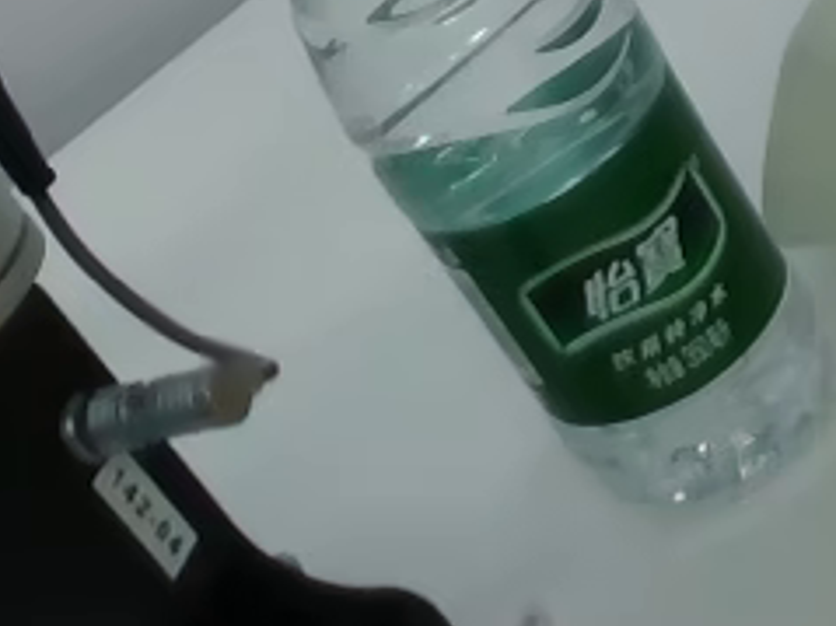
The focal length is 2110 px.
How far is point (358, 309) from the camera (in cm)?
58.1
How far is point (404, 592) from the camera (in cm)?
33.6
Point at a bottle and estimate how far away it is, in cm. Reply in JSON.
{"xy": [536, 180], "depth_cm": 38.8}
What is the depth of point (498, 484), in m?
0.480
